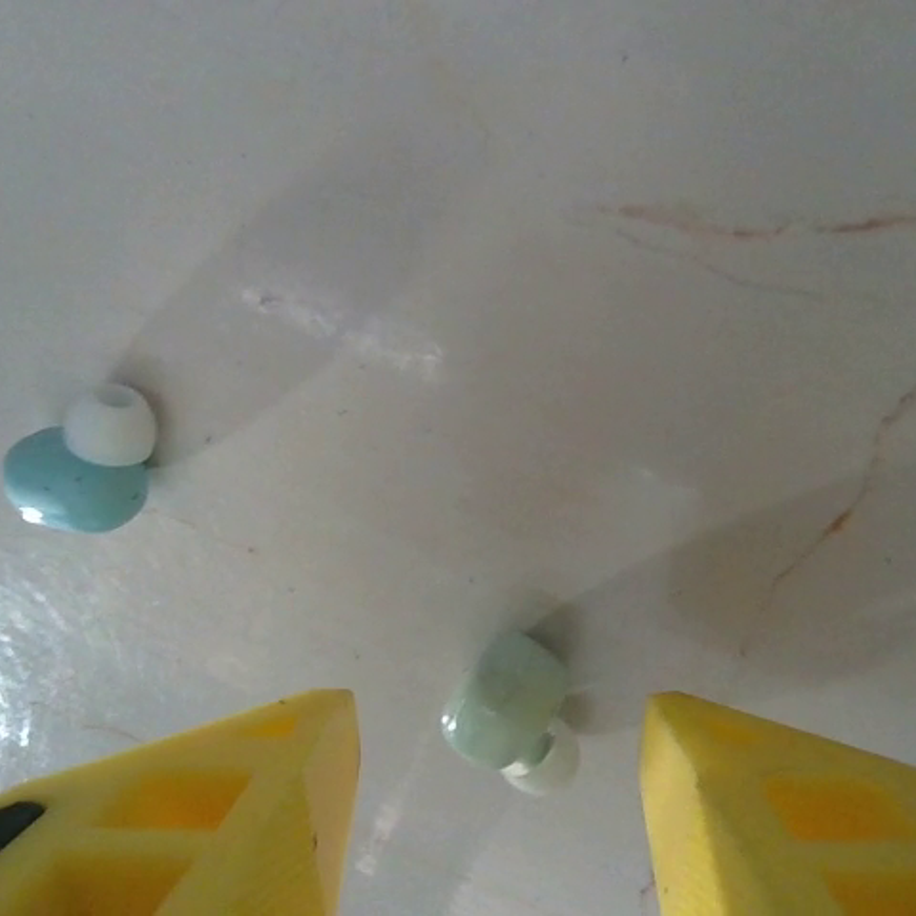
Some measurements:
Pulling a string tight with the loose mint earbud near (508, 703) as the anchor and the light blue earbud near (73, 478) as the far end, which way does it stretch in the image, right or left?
left

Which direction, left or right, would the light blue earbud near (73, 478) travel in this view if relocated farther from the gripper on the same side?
left

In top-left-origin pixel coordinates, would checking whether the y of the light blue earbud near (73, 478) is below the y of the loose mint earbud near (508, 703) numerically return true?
yes

